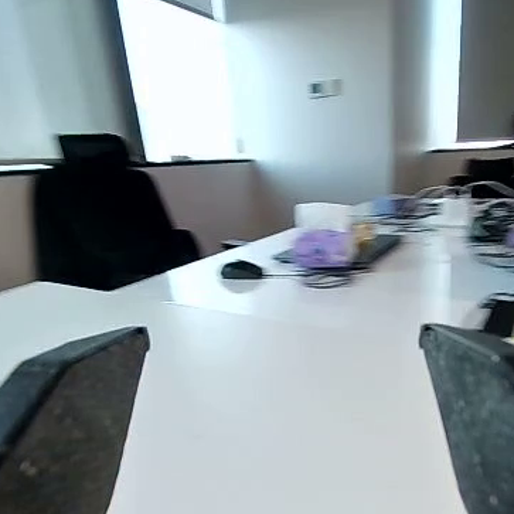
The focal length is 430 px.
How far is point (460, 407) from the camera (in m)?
0.08
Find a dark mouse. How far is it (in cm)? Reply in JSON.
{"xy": [240, 269], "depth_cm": 84.7}
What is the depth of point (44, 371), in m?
0.07
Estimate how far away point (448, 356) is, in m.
0.09
